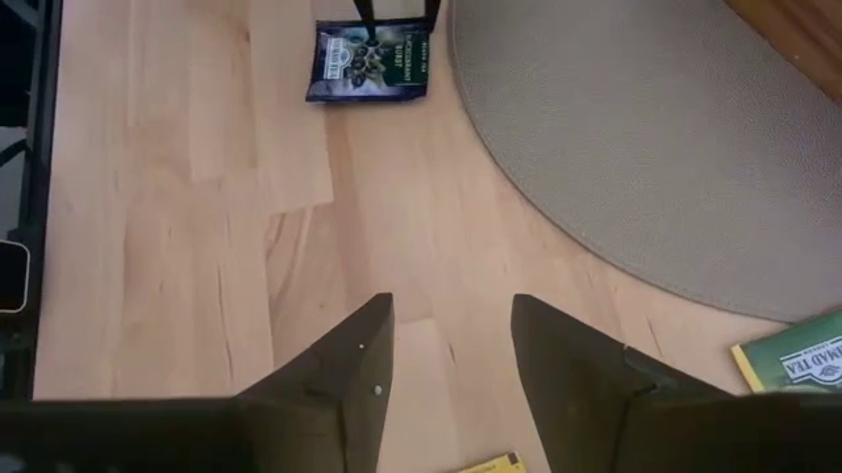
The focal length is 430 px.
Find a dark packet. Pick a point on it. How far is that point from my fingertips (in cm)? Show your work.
Where the fingertips would meet: pixel (460, 312), depth: about 10.9 cm
Dark packet: pixel (366, 71), depth: about 27.3 cm
Ahead = object depth - fingertip depth = 27.3 - 10.9 = 16.4 cm
Right of the fingertips: about -4.4 cm
Down from the fingertips: about -12.6 cm
Straight-line distance = sqrt(ahead^2 + right^2 + down^2) = sqrt(16.4^2 + (-4.4)^2 + (-12.6)^2) = 21.1 cm
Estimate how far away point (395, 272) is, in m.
0.24
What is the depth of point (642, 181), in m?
0.23
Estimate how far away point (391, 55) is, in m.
0.27
